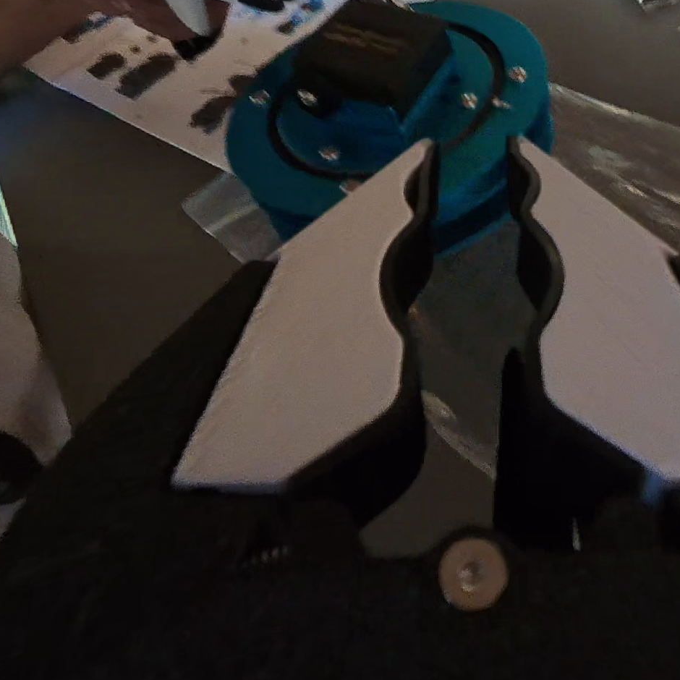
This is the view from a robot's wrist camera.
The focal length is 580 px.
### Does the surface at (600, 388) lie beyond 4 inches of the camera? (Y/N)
N

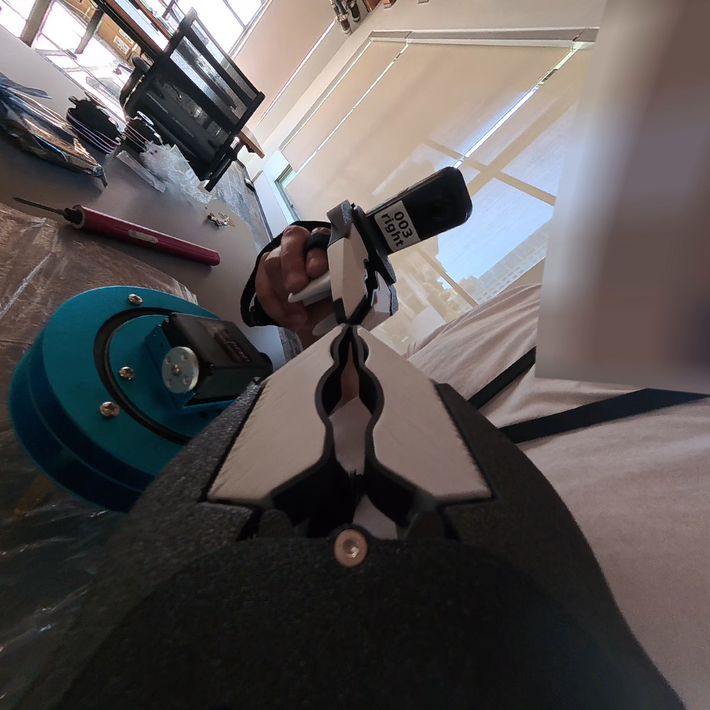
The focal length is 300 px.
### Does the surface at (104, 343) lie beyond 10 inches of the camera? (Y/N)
N

